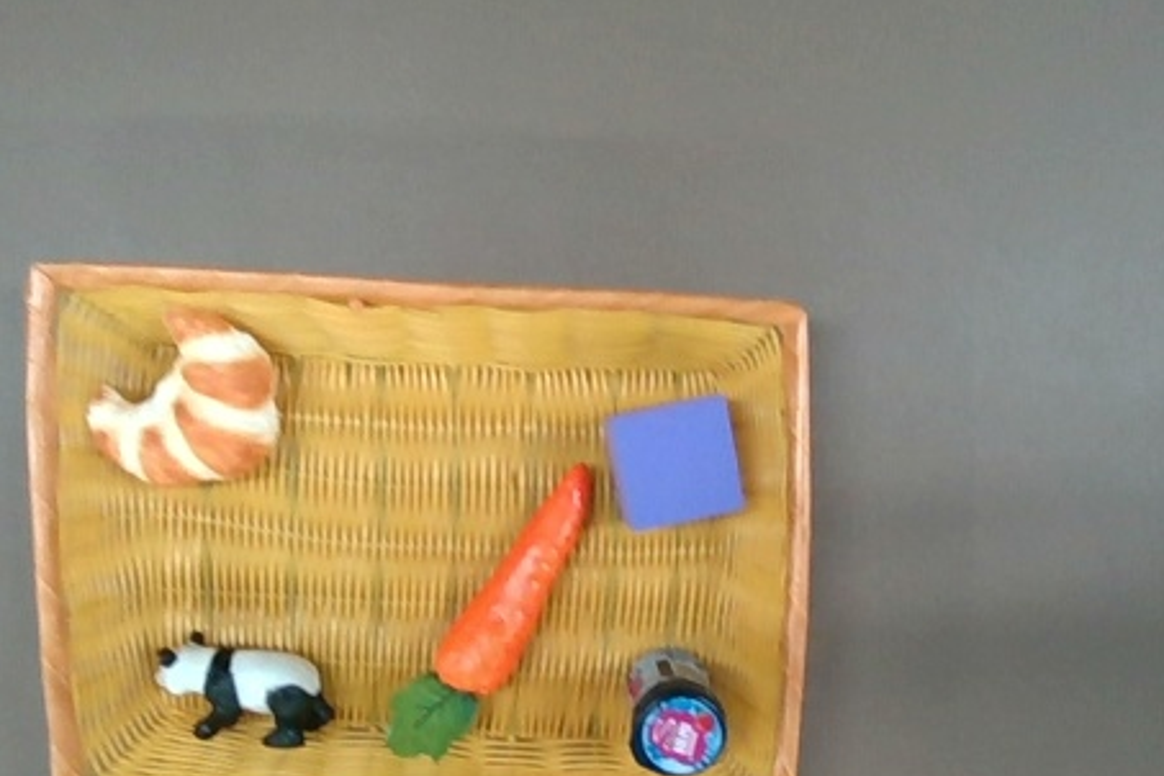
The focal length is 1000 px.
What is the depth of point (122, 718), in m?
0.549
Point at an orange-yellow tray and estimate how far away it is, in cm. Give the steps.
Location: (777, 597)
Opposite edges: (34, 537), (807, 561)
Size in the image = sqrt((807 - 34)^2 + (561 - 537)^2) = 773 px
Physical size: about 39.8 cm
Depth = focal length * physical size / size in the image = 1000 * 39.8 / 773 = 51.5 cm
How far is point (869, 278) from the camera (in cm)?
57.1
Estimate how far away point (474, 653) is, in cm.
54.3
